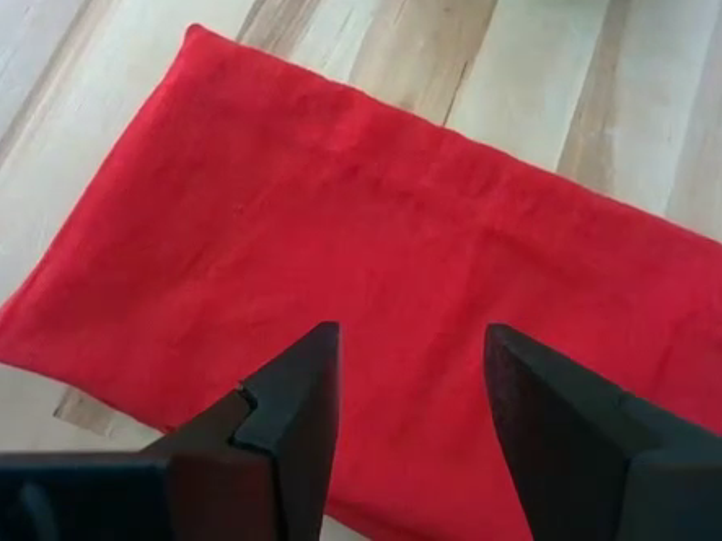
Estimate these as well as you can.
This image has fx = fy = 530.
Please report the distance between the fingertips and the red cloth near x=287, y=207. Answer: 0.09m.
